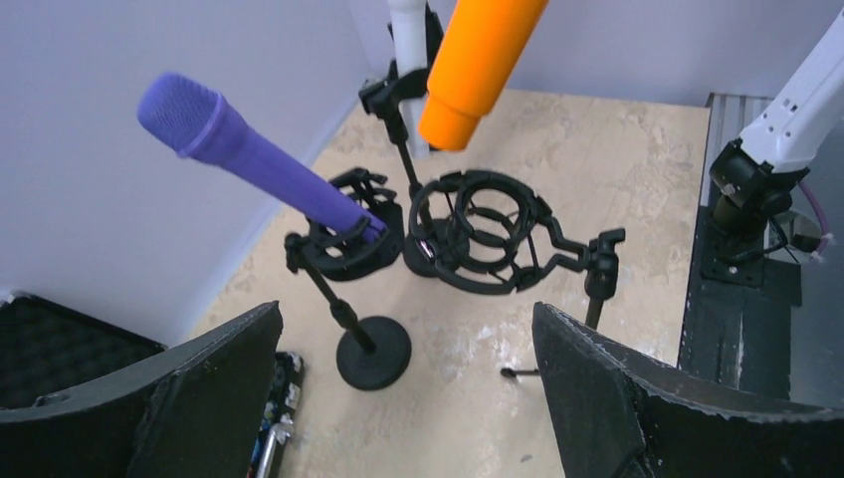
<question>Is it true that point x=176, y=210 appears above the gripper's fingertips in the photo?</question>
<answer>yes</answer>
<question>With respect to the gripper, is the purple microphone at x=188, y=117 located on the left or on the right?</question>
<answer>left</answer>
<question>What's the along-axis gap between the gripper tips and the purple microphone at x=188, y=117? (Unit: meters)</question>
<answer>about 0.148 m</answer>
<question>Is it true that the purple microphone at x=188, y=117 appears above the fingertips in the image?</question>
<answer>yes</answer>
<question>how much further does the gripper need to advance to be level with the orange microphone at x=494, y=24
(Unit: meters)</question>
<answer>about 0.084 m</answer>
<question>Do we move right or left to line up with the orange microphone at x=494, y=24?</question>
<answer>right</answer>
